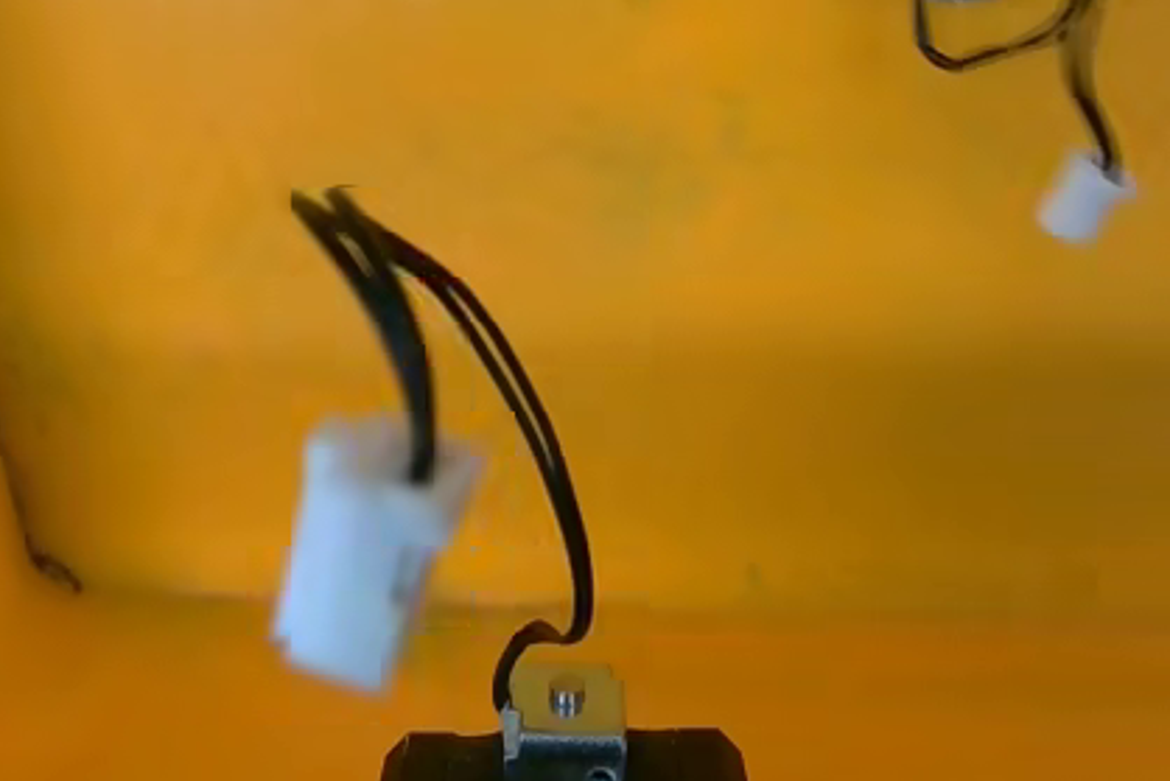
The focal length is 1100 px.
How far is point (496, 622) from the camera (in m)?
0.204
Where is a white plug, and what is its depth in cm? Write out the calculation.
Location: (1079, 205)
Edges: (1063, 238), (1104, 172)
Apparent size = √((1104 − 1063)² + (238 − 172)²) = 78 px
Physical size ≈ 1.2 cm
Depth = focal length × physical size ÷ apparent size = 1100 × 1.2 ÷ 78 = 16.9 cm
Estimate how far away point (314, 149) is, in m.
0.177
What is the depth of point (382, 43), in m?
0.170
